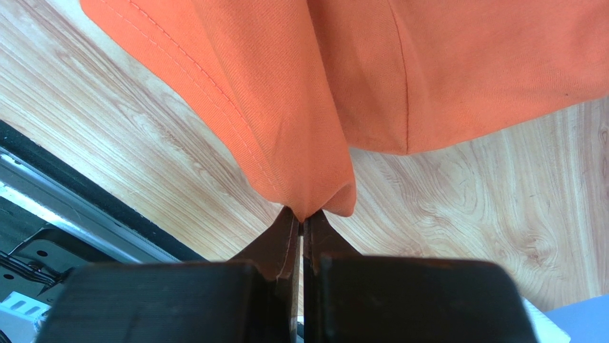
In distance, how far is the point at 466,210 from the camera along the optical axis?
205 mm

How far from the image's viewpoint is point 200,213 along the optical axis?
0.20m

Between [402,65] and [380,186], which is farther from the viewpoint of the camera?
[380,186]

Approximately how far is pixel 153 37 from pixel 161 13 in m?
0.01

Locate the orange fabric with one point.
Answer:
[286,107]

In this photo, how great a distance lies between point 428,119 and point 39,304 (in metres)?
0.31

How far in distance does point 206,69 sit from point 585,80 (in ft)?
0.58

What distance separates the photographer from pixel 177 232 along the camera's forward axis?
206mm

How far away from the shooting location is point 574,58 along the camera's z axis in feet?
0.46

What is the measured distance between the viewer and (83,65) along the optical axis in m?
0.14

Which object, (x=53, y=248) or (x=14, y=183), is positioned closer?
(x=14, y=183)

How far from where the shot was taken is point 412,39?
13.6 centimetres

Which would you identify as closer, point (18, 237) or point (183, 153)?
point (183, 153)

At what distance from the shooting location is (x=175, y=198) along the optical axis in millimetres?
188

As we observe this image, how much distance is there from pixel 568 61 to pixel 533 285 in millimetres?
211

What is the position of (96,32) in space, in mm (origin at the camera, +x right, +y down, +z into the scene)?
(-87, -59, 130)

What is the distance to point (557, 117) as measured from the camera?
0.539 ft

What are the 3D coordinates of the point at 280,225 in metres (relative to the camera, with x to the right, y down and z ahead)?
(-0.007, 0.019, 0.107)
